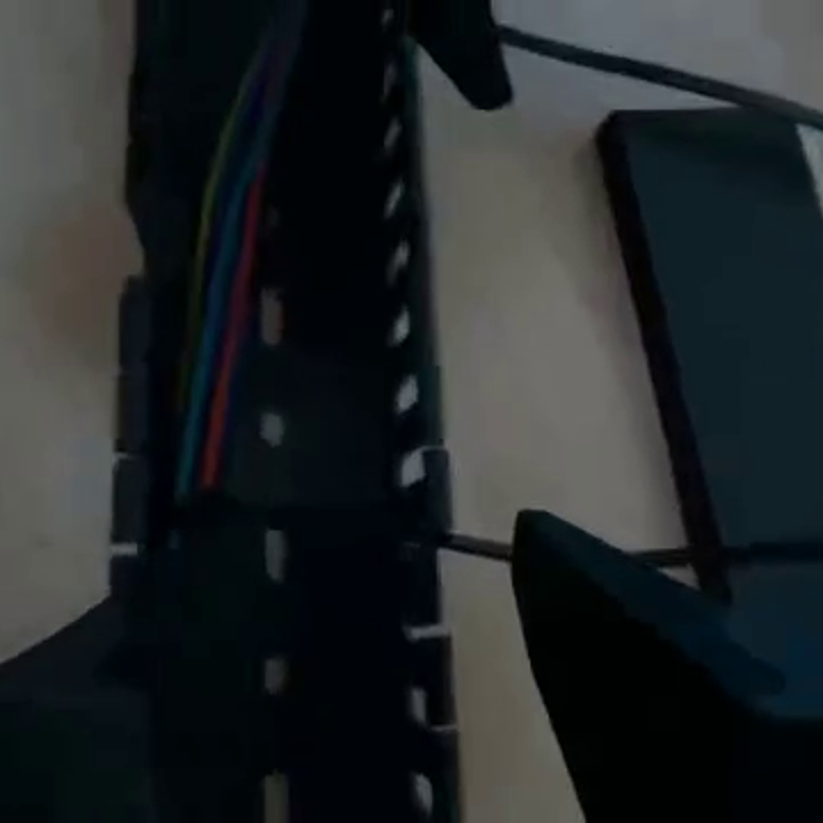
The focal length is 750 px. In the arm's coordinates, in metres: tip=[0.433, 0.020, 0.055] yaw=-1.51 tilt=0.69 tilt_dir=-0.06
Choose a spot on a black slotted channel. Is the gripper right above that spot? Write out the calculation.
Black slotted channel: pixel (334, 460)
Spot straight below the gripper: (349, 576)
Error right in the image ≈ -0.004 m
Error up in the image ≈ 0.024 m
Image right, in the arm's axes = (cos(yaw), sin(yaw)) = (cos(-1.51), sin(-1.51)) = (0.061, -0.998)
Image up, in the arm's axes = (-sin(yaw), cos(yaw)) = (0.998, 0.061)
Move = error right × image right + error up × image up = -0.004 × (0.061, -0.998) + 0.024 × (0.998, 0.061) = (0.024, 0.005) m
Goal = tip + move = (0.433, 0.020) + (0.024, 0.005) = (0.457, 0.025) m
Length of the move = √(0.024² + 0.005²) = 0.025 m
Lined up (within 0.02 m)? 0.025 ≥ 0.02, so no
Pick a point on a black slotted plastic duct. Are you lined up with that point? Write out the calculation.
Black slotted plastic duct: pixel (323, 574)
Spot straight below the gripper: (349, 576)
Error right in the image ≈ -0.006 m
Error up in the image ≈ 0.000 m
Image right, in the arm's axes = (cos(yaw), sin(yaw)) = (cos(-1.51), sin(-1.51)) = (0.061, -0.998)
Image up, in the arm's axes = (-sin(yaw), cos(yaw)) = (0.998, 0.061)
Move = error right × image right + error up × image up = -0.006 × (0.061, -0.998) + 0.000 × (0.998, 0.061) = (0.000, 0.006) m
Goal = tip + move = (0.433, 0.020) + (0.000, 0.006) = (0.433, 0.026) m
Length of the move = √(0.000² + 0.006²) = 0.006 m
Lined up (within 0.02 m)? 0.006 < 0.02, so yes
